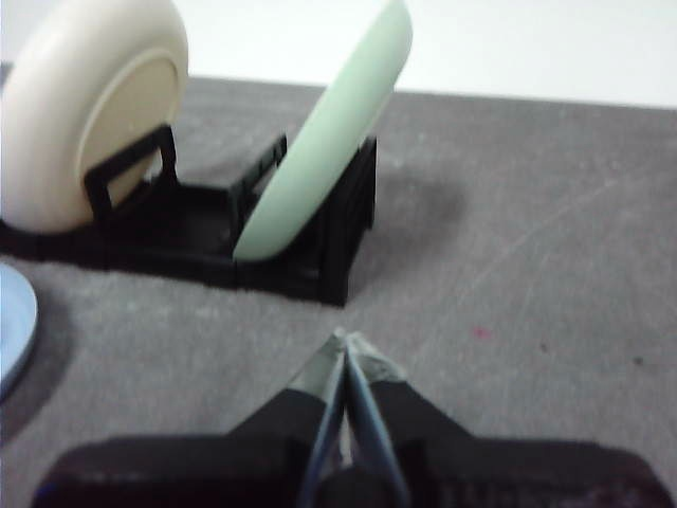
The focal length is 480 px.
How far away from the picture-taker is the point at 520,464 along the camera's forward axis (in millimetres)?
55

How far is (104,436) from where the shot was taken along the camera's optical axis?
0.795ft

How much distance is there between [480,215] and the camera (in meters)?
0.426

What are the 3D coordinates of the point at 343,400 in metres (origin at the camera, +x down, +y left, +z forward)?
(0.037, 0.001, 0.118)

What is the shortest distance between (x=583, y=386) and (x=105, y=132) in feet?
1.097

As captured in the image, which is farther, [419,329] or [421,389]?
[419,329]

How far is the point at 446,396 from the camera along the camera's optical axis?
0.862ft

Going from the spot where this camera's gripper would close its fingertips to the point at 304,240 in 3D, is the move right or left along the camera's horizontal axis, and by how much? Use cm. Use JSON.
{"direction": "left", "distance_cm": 2.9}

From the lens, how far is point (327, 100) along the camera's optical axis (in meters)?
0.225

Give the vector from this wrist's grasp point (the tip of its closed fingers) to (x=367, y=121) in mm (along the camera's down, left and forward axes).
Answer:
(-95, -11, 116)

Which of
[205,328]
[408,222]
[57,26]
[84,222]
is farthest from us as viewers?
[408,222]

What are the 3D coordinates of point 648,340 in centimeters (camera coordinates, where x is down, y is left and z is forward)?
(5.4, -18.7, 29.7)

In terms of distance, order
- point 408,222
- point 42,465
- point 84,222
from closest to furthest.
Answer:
point 42,465, point 84,222, point 408,222

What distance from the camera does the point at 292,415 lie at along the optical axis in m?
0.086

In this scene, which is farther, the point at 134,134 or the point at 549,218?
the point at 549,218

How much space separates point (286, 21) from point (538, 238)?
0.547 metres

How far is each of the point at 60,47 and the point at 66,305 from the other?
0.545ft

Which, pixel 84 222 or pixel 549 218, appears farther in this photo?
pixel 549 218

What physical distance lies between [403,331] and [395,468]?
0.763 feet

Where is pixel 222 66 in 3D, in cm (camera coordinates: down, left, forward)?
(-31.0, 20.6, 79.6)

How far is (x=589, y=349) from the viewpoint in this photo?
29.1 centimetres

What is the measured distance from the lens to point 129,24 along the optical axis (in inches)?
11.37

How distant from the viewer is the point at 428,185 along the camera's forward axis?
1.559ft

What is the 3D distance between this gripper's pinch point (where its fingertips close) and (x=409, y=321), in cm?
18.5

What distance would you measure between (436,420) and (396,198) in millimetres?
379

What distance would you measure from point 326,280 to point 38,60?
0.202 m

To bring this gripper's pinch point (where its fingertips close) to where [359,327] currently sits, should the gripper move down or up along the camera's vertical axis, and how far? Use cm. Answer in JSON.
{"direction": "down", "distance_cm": 2.3}
